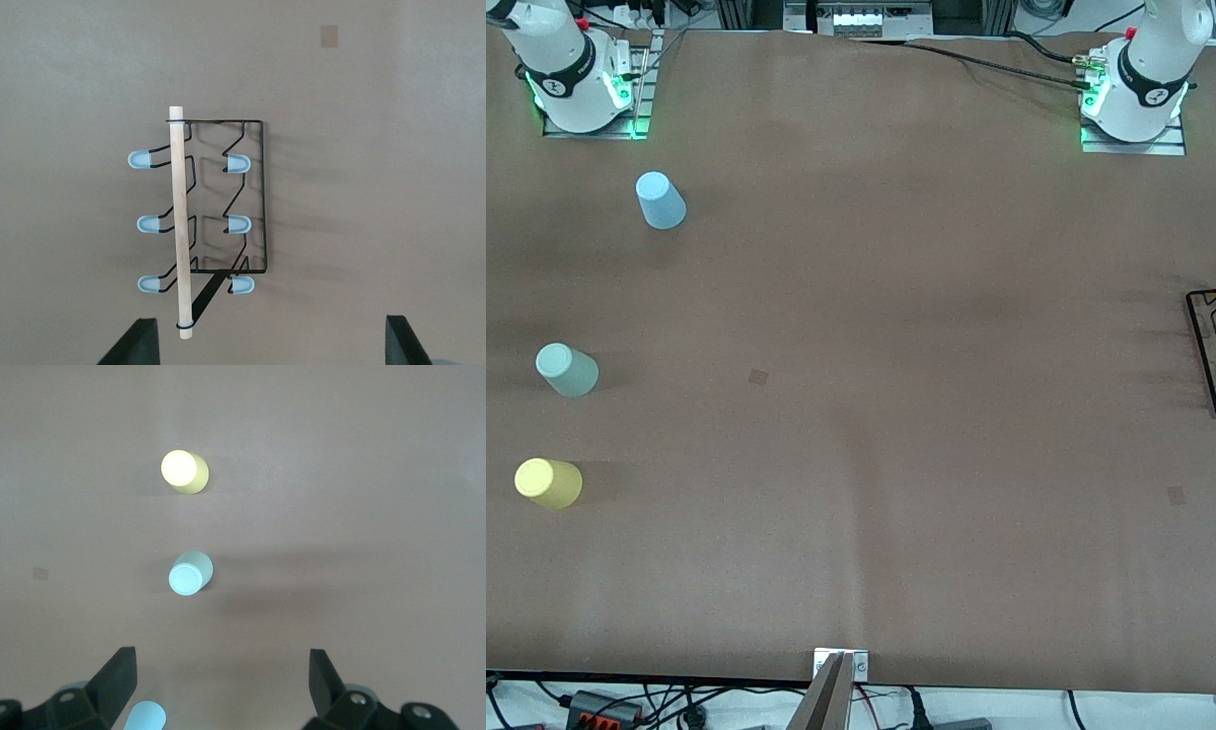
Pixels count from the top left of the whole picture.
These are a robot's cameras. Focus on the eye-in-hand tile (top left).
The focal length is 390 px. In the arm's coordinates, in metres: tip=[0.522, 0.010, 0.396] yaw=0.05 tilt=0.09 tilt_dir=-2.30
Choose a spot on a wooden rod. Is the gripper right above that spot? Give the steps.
Wooden rod: at (181, 223)
Going straight down, the gripper lands at: (309, 178)
Offset right in the picture ≈ -0.125 m
Offset up in the picture ≈ -0.017 m
Picture right, in the arm's axes = (cos(yaw), sin(yaw)) = (cos(0.05), sin(0.05)) = (0.999, 0.050)
Picture up, in the arm's axes = (-sin(yaw), cos(yaw)) = (-0.050, 0.999)
Move = offset right × picture right + offset up × picture up = -0.125 × (0.999, 0.050) + (-0.017) × (-0.050, 0.999) = (-0.124, -0.023) m
Goal = tip + move = (0.522, 0.010) + (-0.124, -0.023) = (0.398, -0.013) m
Length of the move = √((-0.124)² + (-0.023)²) = 0.126 m
Lined up (within 0.02 m)? 0.126 ≥ 0.02, so no
